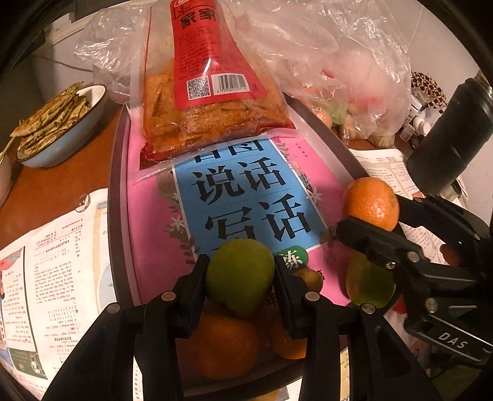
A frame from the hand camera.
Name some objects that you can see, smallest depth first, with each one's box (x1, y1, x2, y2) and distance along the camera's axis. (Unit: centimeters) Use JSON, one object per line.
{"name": "red plastic snack package", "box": [141, 0, 294, 168], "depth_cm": 14.3}
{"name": "newspaper sheet", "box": [351, 149, 446, 264], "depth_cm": 24.8}

